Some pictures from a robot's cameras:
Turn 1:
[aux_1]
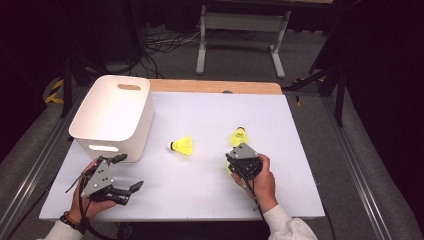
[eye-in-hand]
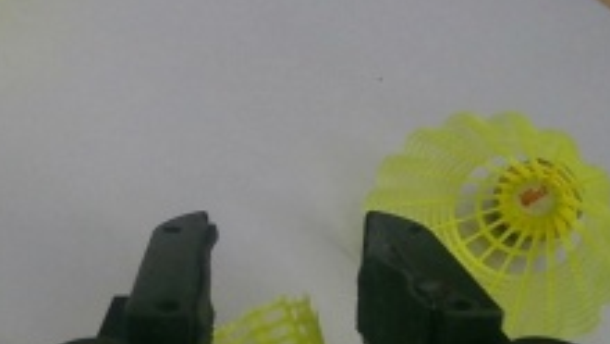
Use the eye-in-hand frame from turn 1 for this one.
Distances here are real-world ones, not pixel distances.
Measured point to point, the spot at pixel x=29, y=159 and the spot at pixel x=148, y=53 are 2.3 inches apart.
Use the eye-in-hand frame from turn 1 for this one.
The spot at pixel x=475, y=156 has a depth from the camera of 7.1 inches.
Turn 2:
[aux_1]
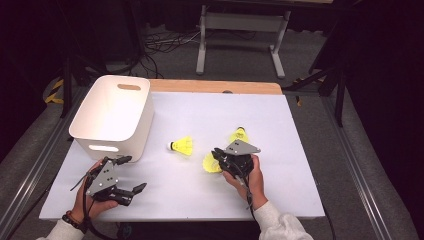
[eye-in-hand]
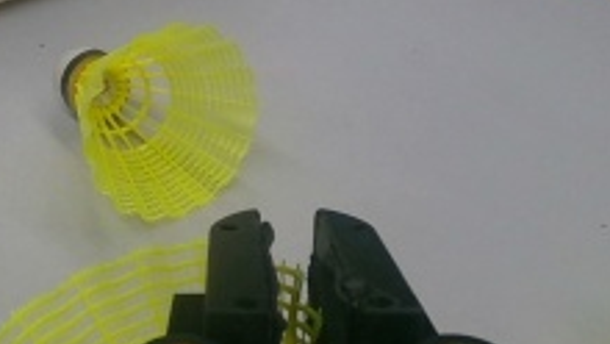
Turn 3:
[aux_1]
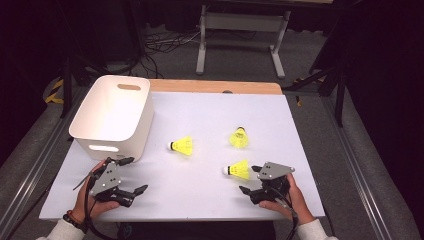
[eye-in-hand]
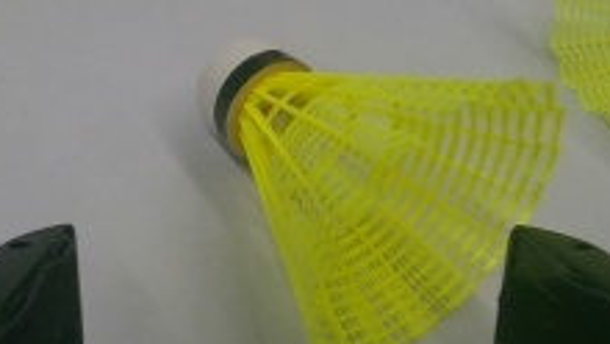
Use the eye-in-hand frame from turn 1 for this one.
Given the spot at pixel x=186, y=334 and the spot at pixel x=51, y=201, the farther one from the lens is the spot at pixel x=51, y=201.
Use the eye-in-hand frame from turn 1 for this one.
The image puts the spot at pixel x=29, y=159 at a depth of 6.0 inches.
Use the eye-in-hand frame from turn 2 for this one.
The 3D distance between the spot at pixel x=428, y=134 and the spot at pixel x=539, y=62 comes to 3.4 inches.
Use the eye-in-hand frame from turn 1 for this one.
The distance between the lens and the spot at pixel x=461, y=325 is 2.9 inches.
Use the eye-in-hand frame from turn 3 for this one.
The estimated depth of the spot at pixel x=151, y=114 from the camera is 6.4 inches.
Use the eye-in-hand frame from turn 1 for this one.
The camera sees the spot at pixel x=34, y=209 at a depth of 5.7 inches.
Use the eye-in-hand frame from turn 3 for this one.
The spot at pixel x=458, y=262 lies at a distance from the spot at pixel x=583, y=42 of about 3.9 inches.
